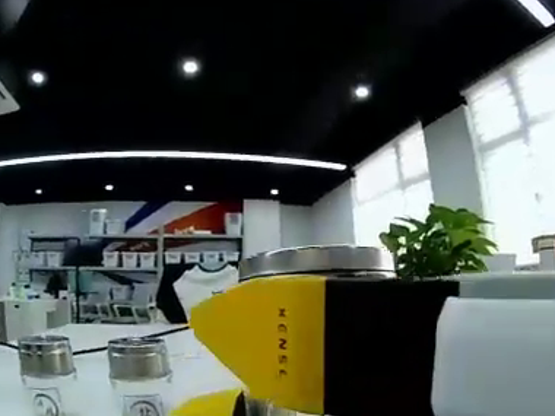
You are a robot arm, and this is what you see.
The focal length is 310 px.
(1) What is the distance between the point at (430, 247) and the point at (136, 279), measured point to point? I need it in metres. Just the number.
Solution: 4.91
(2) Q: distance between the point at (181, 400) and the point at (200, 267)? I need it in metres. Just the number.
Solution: 1.08
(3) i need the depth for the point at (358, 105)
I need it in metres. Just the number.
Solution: 3.45
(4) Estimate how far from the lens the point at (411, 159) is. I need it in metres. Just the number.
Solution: 3.38
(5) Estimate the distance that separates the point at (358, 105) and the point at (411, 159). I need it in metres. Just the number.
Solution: 0.90
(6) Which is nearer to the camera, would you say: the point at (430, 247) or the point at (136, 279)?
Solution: point at (430, 247)
